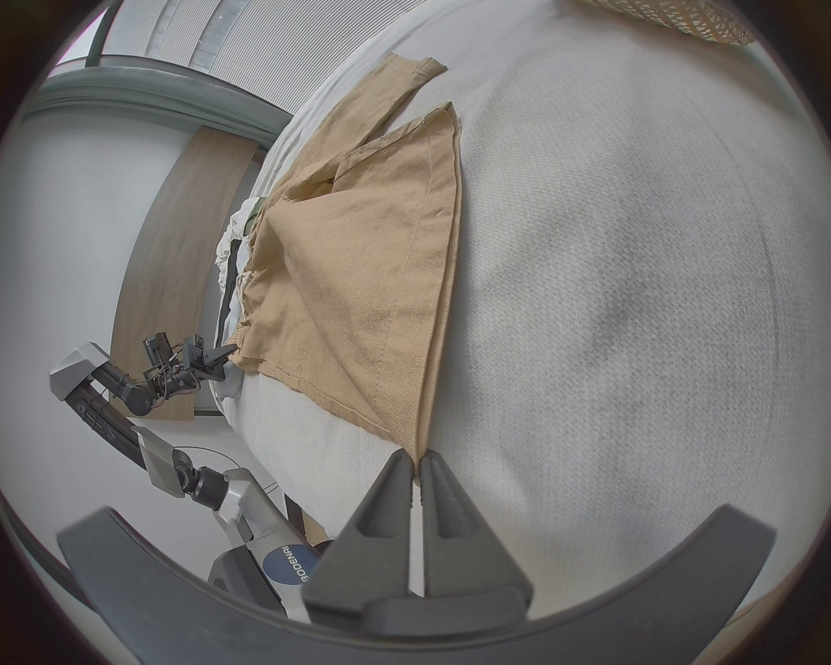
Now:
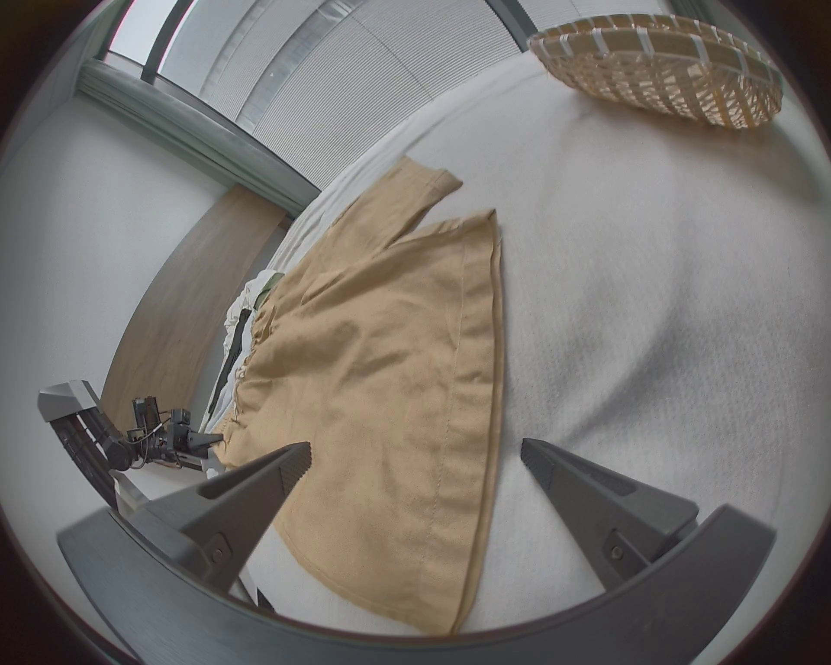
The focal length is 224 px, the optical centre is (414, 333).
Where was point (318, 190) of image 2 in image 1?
[291, 114]
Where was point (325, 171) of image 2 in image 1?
[296, 94]
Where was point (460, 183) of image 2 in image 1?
[444, 68]
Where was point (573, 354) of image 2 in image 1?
[551, 149]
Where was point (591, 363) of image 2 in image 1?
[566, 151]
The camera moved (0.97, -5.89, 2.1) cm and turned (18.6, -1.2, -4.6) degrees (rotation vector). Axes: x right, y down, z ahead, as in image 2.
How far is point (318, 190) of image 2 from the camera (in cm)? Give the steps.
Same point in image 1: (291, 114)
Lens distortion: too large to triangulate
Estimated depth ≈ 118.5 cm
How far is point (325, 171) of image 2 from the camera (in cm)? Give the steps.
Same point in image 1: (296, 94)
Lens distortion: too large to triangulate
Estimated depth ≈ 109.9 cm
